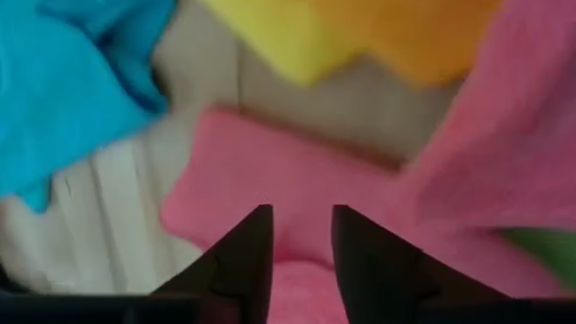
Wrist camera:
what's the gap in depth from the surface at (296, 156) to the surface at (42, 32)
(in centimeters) 3.1 cm
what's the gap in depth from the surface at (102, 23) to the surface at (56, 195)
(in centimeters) 12.1 cm
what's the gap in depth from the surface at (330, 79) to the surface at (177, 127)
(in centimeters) 5.6 cm
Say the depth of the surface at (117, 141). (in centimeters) 25.7 cm
